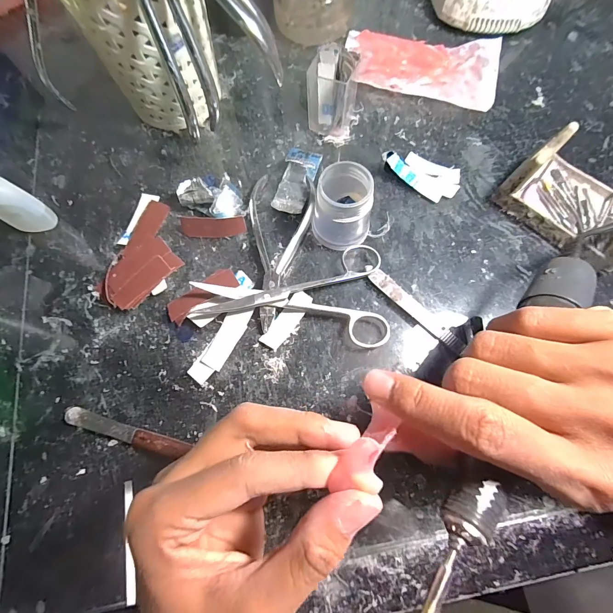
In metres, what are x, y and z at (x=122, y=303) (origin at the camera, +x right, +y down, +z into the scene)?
(-0.132, -0.002, 0.240)

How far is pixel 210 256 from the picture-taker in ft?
0.85

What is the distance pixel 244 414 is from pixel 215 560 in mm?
52

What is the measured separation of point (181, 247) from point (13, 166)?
17.5cm

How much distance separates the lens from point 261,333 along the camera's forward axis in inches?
9.32

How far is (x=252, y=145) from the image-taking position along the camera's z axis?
29.3cm

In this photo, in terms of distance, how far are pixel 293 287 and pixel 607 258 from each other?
0.23 meters

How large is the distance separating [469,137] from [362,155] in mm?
97

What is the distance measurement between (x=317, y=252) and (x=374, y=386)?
0.15 meters

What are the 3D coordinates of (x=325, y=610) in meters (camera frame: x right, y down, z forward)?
(0.011, 0.174, 0.190)

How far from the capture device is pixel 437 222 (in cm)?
26.8

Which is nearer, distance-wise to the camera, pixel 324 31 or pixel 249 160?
pixel 249 160

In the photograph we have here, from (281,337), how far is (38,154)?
0.28 metres

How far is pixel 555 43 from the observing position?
1.082 ft

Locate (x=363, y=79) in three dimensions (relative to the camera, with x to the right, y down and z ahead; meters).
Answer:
(0.053, -0.212, 0.310)

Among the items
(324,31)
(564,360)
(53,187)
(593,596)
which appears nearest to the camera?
(564,360)

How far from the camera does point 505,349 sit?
0.425 ft

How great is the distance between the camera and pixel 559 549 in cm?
19.7

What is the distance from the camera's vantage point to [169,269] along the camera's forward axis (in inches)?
9.82

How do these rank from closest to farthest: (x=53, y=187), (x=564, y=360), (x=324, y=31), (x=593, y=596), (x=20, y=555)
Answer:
1. (x=564, y=360)
2. (x=20, y=555)
3. (x=53, y=187)
4. (x=324, y=31)
5. (x=593, y=596)

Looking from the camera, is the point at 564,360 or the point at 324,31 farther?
the point at 324,31

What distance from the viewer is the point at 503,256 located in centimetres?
25.8

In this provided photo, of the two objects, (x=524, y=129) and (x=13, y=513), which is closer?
(x=13, y=513)
